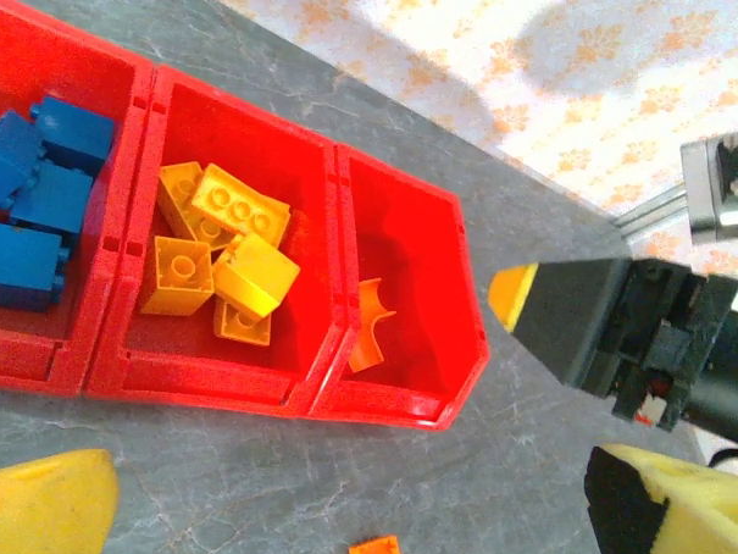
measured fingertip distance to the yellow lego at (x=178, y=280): 20 cm.
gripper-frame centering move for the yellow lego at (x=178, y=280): 9 cm to the left; 4 cm down.
